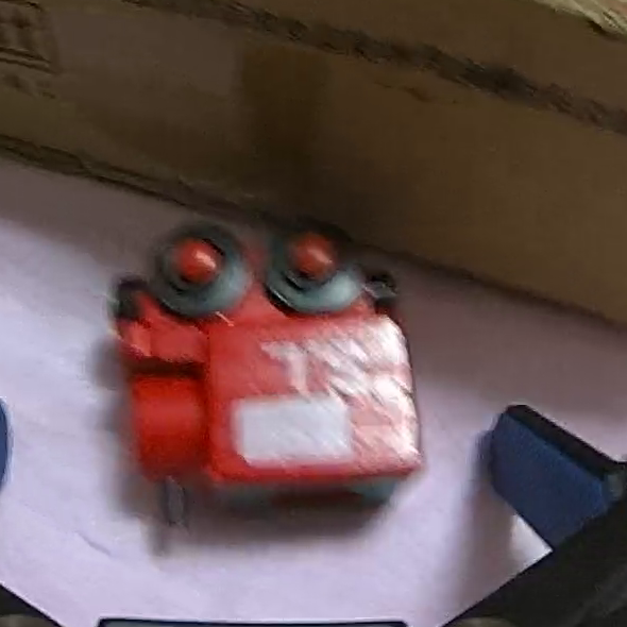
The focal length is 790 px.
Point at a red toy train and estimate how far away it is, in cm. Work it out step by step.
Position in the image: (272, 383)
Edge pixels: (115, 350), (411, 369)
Size in pixels = √((411 - 115)² + (369 - 350)²) = 297 px
Physical size ≈ 5.1 cm
Distance from the camera = focal length × physical size / size in pixels = 790 × 5.1 / 297 = 13.6 cm
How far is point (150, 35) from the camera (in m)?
0.139
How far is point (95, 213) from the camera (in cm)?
18.0
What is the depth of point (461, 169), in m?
0.139
